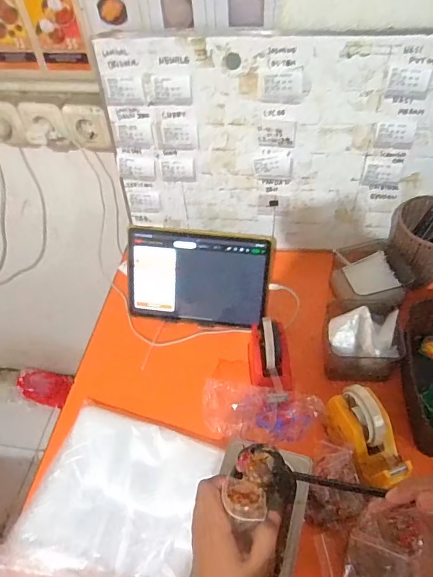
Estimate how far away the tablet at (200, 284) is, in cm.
78.7
